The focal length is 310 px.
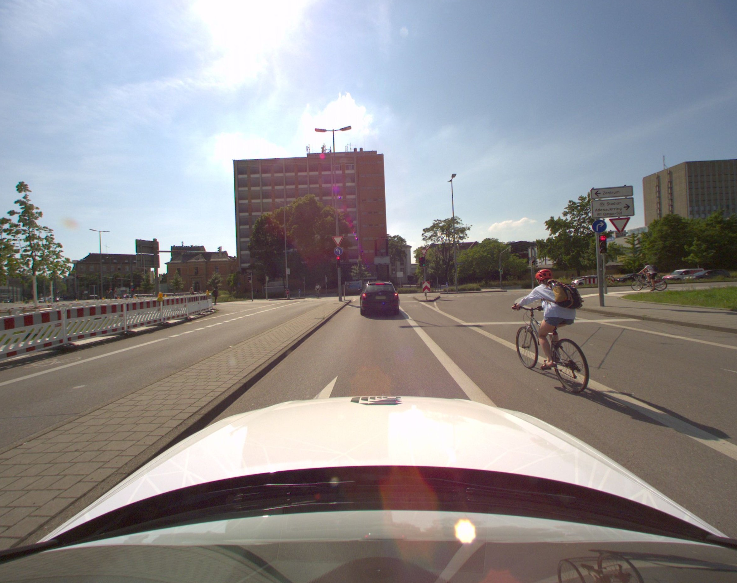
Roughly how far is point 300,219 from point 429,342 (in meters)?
56.7

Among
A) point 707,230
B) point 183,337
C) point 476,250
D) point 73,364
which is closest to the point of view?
point 73,364

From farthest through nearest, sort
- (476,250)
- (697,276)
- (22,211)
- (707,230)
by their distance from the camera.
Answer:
1. (707,230)
2. (476,250)
3. (697,276)
4. (22,211)

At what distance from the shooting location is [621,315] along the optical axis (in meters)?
11.3

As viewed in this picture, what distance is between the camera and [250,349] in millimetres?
6456

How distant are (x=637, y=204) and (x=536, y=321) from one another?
1282cm

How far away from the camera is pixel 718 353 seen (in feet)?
18.9

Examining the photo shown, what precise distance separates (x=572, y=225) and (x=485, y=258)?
19388mm

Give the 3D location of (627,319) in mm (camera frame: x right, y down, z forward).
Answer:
(8863, 930, 10427)

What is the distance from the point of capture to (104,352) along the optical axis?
306 inches

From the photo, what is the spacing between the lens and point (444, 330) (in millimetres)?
9030

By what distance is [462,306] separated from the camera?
1685cm

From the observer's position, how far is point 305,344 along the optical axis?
725 cm

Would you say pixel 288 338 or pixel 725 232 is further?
pixel 725 232

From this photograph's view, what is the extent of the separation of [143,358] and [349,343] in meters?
4.43

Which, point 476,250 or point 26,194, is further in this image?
point 476,250

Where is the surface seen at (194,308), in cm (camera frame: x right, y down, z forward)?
(-902, 84, 1599)

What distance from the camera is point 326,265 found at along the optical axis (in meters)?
60.5

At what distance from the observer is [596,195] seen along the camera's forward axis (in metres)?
13.2

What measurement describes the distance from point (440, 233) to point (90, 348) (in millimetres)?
74810

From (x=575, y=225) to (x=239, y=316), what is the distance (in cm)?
5926

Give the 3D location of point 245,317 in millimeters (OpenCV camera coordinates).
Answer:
(-5806, 1220, 14561)

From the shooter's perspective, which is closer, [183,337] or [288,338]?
[288,338]
